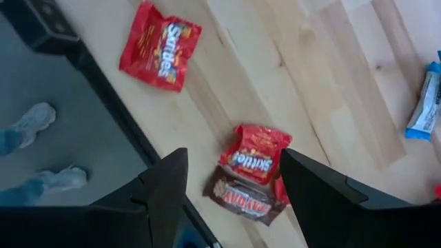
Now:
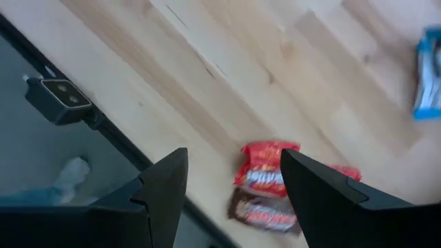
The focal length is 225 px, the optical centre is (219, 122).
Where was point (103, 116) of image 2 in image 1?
[90, 58]
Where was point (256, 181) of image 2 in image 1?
[241, 164]
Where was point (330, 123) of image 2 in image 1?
[326, 122]
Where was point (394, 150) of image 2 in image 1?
[377, 162]
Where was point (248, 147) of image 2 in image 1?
[241, 128]
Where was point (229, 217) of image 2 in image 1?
[203, 194]
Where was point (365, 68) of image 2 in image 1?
[374, 75]
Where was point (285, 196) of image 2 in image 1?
[266, 184]
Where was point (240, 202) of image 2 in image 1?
[219, 181]
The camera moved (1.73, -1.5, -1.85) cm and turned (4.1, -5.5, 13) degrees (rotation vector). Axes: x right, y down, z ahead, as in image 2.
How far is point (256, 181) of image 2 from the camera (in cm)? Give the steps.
Same point in image 1: (241, 164)
Lens distortion: small
With the camera's turn undone = (241, 164) rotated by (-4.1, 5.5, -13) degrees = (275, 173)
Shift in x = 275 − 256 = 19 px
Pixels from centre = 275 − 219 = 56 px
Depth = (focal length × move right − pixels from centre × move ahead) / shift = (225 × 1.73 − 56 × (-1.85)) / 19 = (389.25 − (-103.6)) / 19 = 492.85 / 19 = 25.9 cm
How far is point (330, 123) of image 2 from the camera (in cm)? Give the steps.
Same point in image 1: (326, 122)
Lens distortion: small
With the camera's turn undone = (326, 122) rotated by (-4.1, 5.5, -13) degrees = (352, 111)
Shift in x = 352 − 330 = 22 px
Pixels from centre = 352 − 219 = 133 px
Depth = (focal length × move right − pixels from centre × move ahead) / shift = (225 × 1.73 − 133 × (-1.85)) / 22 = (389.25 − (-246.05)) / 22 = 635.3 / 22 = 28.9 cm
